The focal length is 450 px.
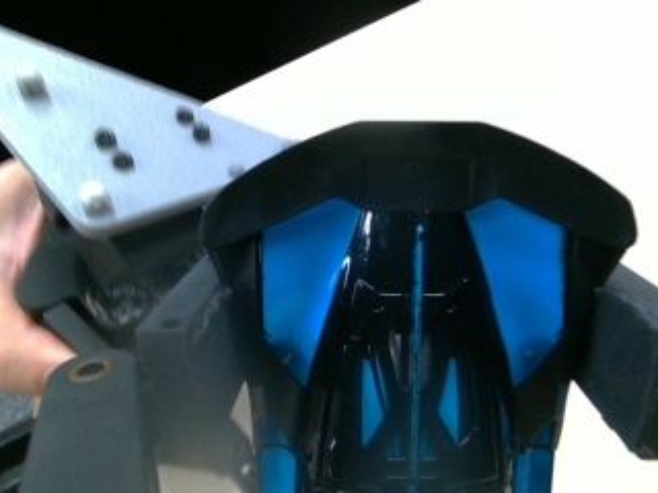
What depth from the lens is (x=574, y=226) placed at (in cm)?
6.5

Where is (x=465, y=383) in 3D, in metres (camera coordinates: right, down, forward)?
(0.024, 0.024, 0.077)

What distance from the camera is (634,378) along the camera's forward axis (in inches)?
2.55

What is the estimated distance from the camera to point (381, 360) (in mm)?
77

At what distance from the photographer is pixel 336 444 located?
80 mm

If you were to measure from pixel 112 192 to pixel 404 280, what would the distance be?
8.1cm

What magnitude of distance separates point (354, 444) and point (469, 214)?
4.5 centimetres

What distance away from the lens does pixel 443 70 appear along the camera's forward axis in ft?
1.324

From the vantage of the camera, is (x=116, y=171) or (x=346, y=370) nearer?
(x=346, y=370)

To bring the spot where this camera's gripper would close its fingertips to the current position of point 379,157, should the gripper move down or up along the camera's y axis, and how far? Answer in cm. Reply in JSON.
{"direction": "up", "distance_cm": 1.9}

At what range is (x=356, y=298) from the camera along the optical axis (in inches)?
3.05

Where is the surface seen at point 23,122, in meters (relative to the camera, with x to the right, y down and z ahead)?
(-0.075, -0.031, 0.115)

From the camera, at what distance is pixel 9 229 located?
6.35 inches

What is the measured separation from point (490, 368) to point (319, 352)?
1.19 inches

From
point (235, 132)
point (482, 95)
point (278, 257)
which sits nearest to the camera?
point (278, 257)

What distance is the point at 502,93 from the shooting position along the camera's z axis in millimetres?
352

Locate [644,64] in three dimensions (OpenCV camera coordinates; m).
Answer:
(0.243, -0.141, 0.325)

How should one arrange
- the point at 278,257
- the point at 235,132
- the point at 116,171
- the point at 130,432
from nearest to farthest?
the point at 130,432
the point at 278,257
the point at 116,171
the point at 235,132

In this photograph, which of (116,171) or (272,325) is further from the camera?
(116,171)

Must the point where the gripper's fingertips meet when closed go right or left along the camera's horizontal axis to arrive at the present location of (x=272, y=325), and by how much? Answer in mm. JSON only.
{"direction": "left", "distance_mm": 26}

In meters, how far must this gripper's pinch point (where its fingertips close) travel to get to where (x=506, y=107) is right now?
0.281

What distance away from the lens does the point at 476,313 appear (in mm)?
75

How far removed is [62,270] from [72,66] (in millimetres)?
60

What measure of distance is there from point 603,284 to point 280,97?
425mm

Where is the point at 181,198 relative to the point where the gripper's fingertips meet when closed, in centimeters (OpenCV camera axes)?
(-5.7, -1.9, 1.3)

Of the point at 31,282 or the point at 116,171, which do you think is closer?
the point at 116,171
